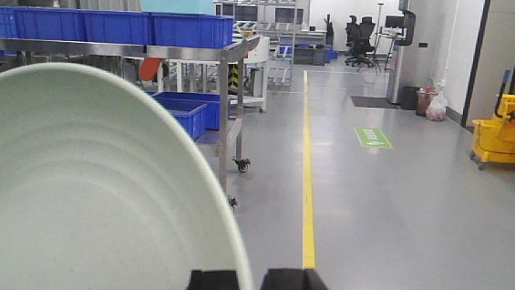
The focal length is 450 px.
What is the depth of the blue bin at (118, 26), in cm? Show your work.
True size ~ 24.2 cm
Endpoints: (85, 25), (151, 28)
Size in the image = sqrt((151 - 85)**2 + (28 - 25)**2) = 66 px
Depth = focal length * true size / size in the image = 450 * 24.2 / 66 = 165.0 cm
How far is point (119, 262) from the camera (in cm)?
16.2
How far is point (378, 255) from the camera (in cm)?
207.3
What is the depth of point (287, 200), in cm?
258.0
